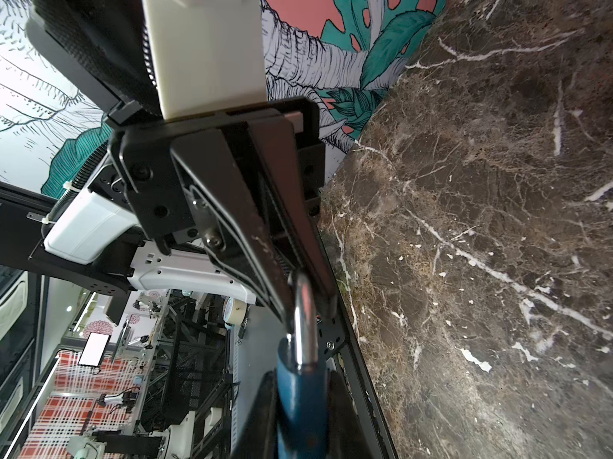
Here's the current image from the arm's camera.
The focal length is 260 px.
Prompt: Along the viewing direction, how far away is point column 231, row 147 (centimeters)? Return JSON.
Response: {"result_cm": 11.2}

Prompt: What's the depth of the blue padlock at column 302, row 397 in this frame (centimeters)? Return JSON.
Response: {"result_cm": 6.8}

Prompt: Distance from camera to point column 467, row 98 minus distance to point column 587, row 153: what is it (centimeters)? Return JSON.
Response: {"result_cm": 13.5}

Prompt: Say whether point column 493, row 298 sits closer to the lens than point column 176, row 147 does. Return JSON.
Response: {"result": false}

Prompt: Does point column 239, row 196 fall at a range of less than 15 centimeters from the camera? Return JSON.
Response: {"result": true}

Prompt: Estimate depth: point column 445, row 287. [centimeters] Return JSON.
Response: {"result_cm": 31.7}

